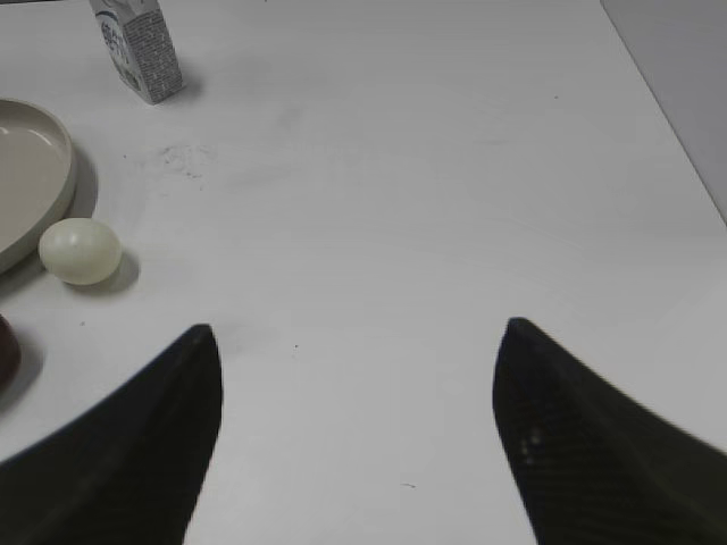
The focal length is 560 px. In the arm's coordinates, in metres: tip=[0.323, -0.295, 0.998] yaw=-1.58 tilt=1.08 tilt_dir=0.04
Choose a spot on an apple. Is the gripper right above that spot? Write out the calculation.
Apple: at (6, 352)
Spot straight below the gripper: below the picture
Gap right in the picture: about -0.234 m
Gap up in the picture: about 0.113 m
Picture right, in the arm's axes = (cos(yaw), sin(yaw)) = (cos(-1.58), sin(-1.58)) = (-0.009, -1.000)
Picture up, in the arm's axes = (-sin(yaw), cos(yaw)) = (1.000, -0.009)
Move = gap right * picture right + gap up * picture up = -0.234 * (-0.009, -1.000) + 0.113 * (1.000, -0.009) = (0.115, 0.233) m
Goal = tip + move = (0.323, -0.295) + (0.115, 0.233) = (0.438, -0.062) m
Distance to move = sqrt(0.115^2 + 0.233^2) = 0.260 m
Lined up (within 0.02 m)? 0.260 >= 0.02, so no
